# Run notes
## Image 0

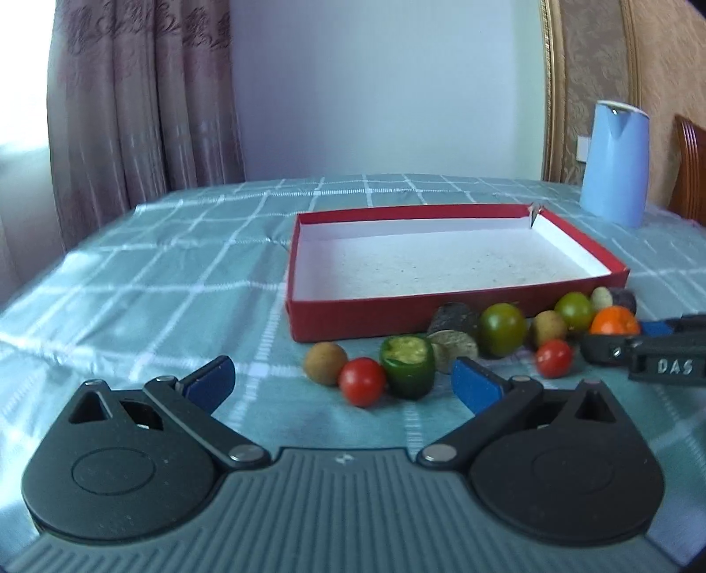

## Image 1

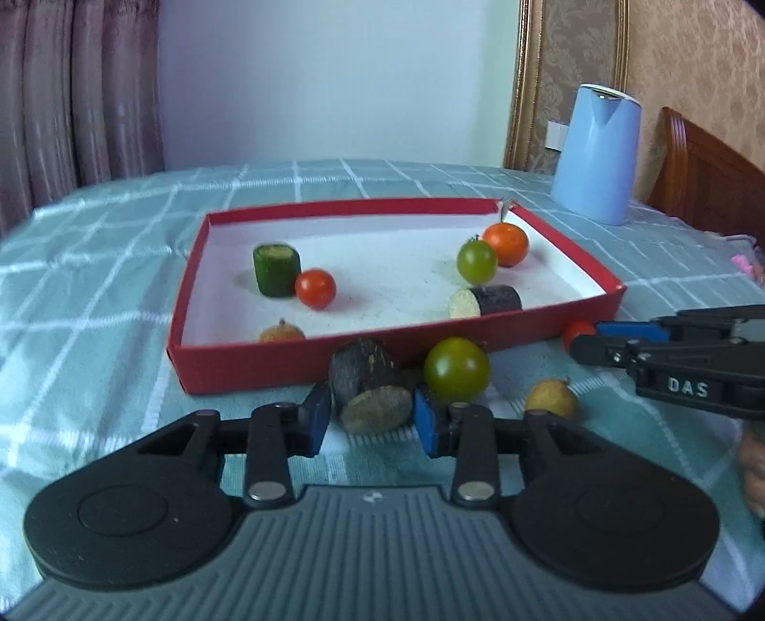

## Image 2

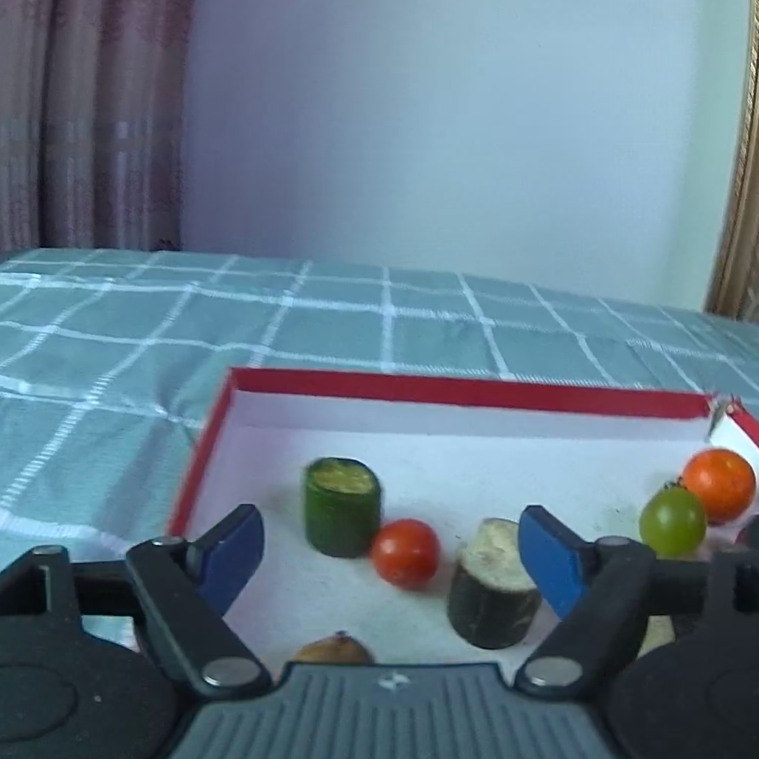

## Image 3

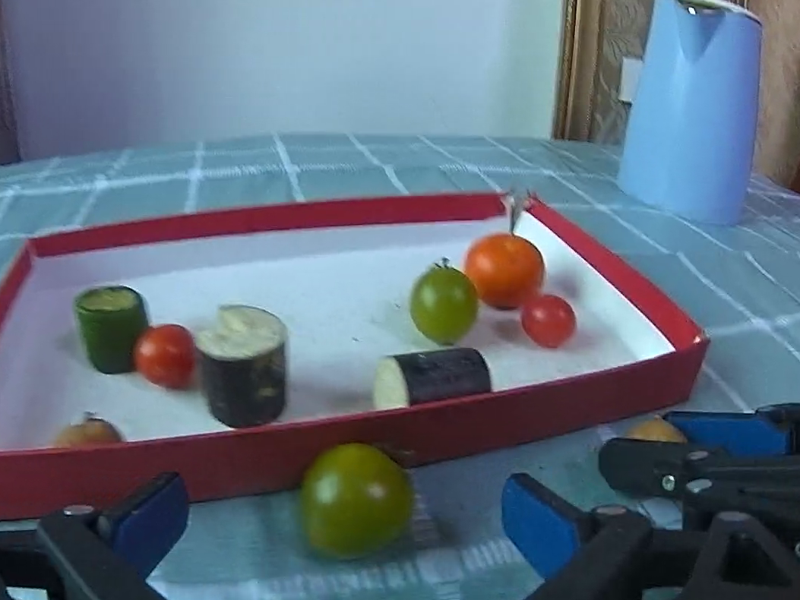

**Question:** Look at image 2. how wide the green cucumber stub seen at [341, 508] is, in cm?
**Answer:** That'd be about 3.1 cm.

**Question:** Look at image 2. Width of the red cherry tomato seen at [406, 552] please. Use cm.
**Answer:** Best guess: 2.6 cm.

